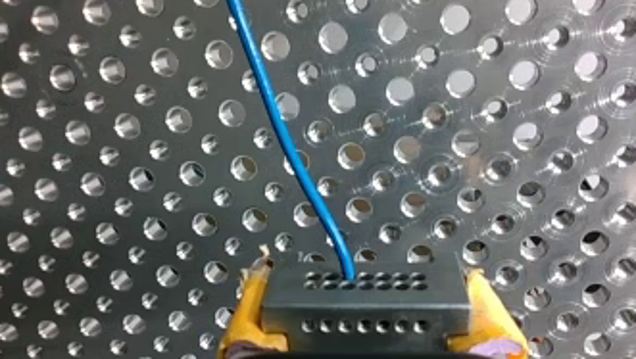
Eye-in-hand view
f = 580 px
Range to the spot at pixel (x=533, y=81)?
Options: 32.1 inches | 19.6 inches | 12.0 inches | 7.3 inches

7.3 inches

How far is the spot at pixel (x=271, y=162) from where the picture was taken?
Options: 11.7 inches | 8.3 inches | 5.9 inches | 16.5 inches

8.3 inches

For this image, is the spot at pixel (x=371, y=206) less than 10 inches away from the camera?
Options: Yes | No

Yes

Given the spot at pixel (x=535, y=35) and the spot at pixel (x=12, y=217), return the one closer to the camera.
Options: the spot at pixel (x=12, y=217) | the spot at pixel (x=535, y=35)

the spot at pixel (x=535, y=35)

